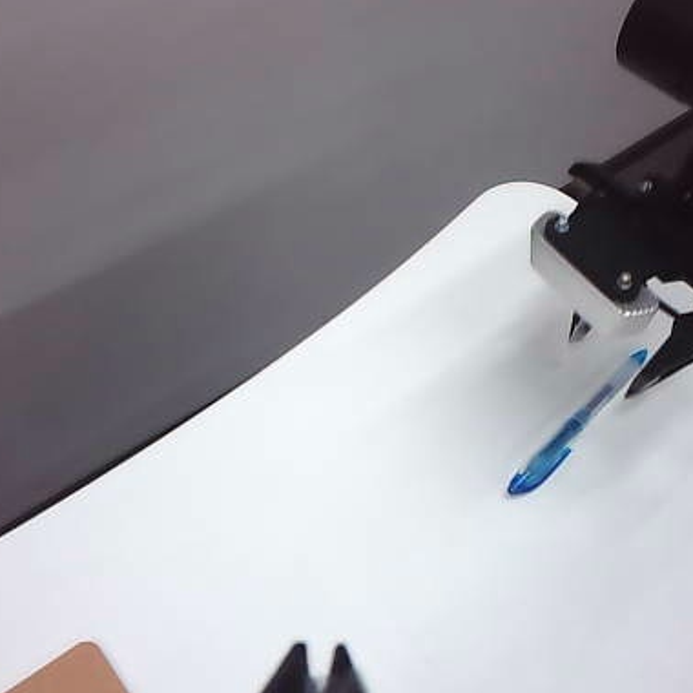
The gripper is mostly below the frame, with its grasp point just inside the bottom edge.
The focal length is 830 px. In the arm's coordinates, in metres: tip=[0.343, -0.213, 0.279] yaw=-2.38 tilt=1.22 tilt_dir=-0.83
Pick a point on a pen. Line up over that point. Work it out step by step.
Pen: pixel (573, 434)
Where the gripper would land: below the picture
Gap right in the picture ≈ 0.135 m
Gap up in the picture ≈ 0.261 m
Picture right, in the arm's axes = (cos(yaw), sin(yaw)) = (cos(-2.38), sin(-2.38)) = (-0.724, -0.690)
Picture up, in the arm's axes = (-sin(yaw), cos(yaw)) = (0.690, -0.724)
Move = gap right × picture right + gap up × picture up = 0.135 × (-0.724, -0.690) + 0.261 × (0.690, -0.724) = (0.082, -0.282) m
Goal = tip + move = (0.343, -0.213) + (0.082, -0.282) = (0.425, -0.495) m
Length of the move = √(0.082² + (-0.282)²) = 0.294 m
Lined up already (within 0.02 m)? 0.294 ≥ 0.02, so no
